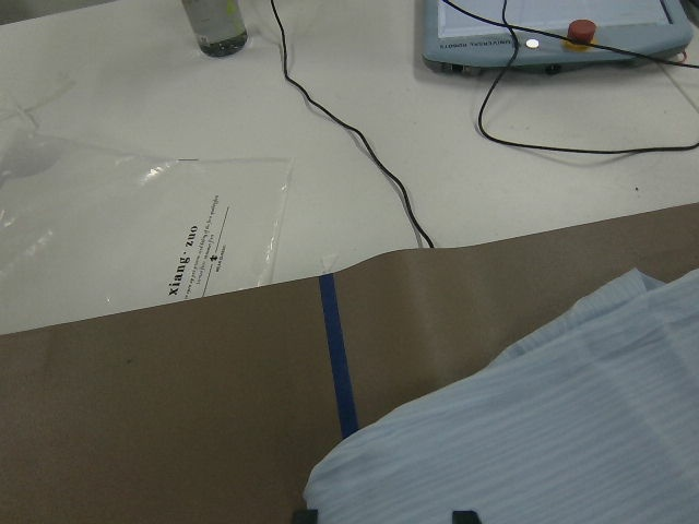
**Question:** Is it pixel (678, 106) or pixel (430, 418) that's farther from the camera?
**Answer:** pixel (678, 106)

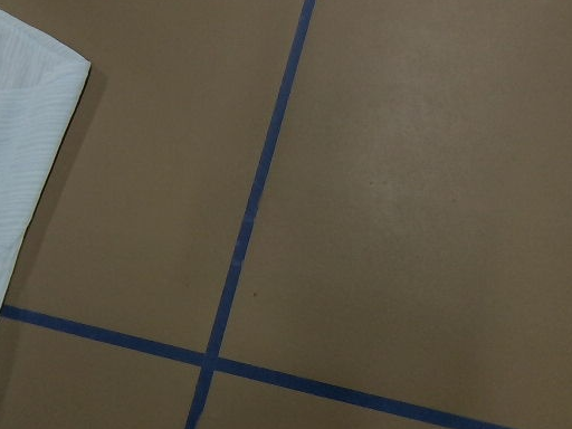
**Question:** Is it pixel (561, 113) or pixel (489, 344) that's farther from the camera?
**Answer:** pixel (561, 113)

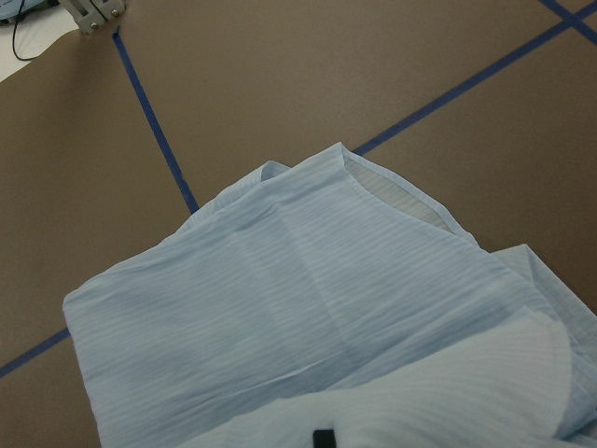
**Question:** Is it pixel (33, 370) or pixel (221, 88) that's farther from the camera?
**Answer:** pixel (221, 88)

